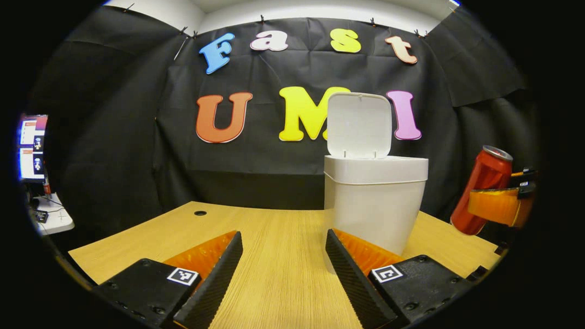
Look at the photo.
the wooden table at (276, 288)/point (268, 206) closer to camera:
wooden table at (276, 288)
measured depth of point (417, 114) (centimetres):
69.6
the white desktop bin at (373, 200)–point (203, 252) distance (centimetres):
24.1
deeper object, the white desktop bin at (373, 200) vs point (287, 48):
point (287, 48)
